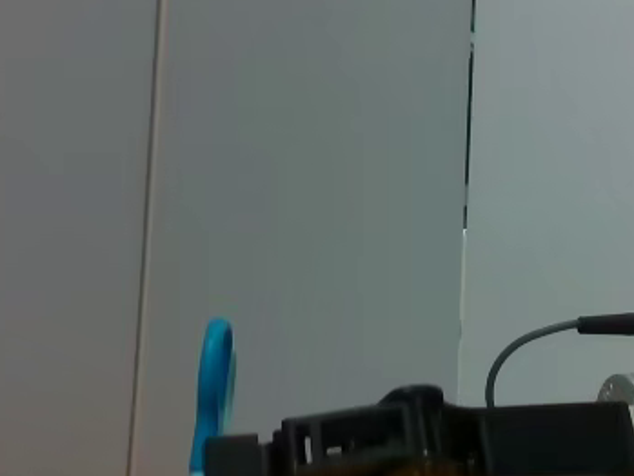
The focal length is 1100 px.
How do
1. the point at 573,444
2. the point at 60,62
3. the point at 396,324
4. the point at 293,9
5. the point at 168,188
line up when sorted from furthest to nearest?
the point at 396,324 > the point at 293,9 > the point at 168,188 > the point at 60,62 > the point at 573,444

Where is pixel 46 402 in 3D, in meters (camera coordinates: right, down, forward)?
(-0.132, 0.080, 0.542)

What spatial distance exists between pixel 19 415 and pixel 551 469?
27.7 centimetres

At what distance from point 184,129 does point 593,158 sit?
1.282 feet

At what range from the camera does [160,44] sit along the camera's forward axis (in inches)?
24.33

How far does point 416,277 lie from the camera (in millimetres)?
861

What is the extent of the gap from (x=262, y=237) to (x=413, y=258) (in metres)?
0.201

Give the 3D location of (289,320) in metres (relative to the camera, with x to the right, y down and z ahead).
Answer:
(-0.018, 0.054, 0.713)

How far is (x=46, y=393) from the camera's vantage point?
0.542 meters

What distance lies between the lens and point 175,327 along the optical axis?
0.621 m

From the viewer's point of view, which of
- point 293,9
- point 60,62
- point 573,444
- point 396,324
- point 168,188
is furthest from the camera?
point 396,324

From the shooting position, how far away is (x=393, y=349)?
828mm

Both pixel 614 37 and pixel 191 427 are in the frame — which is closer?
pixel 191 427

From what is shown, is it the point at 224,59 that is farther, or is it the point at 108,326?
the point at 224,59

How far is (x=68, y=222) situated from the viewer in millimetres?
556

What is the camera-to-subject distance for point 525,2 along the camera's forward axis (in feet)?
3.055

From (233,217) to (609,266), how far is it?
1.139ft

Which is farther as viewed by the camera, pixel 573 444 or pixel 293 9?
pixel 293 9

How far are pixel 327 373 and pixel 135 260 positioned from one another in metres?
0.204

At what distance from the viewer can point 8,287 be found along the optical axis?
1.718 ft

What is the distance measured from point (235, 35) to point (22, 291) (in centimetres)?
22.5

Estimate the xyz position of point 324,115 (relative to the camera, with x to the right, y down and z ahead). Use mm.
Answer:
(5, -84, 754)

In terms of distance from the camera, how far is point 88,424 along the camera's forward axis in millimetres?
563
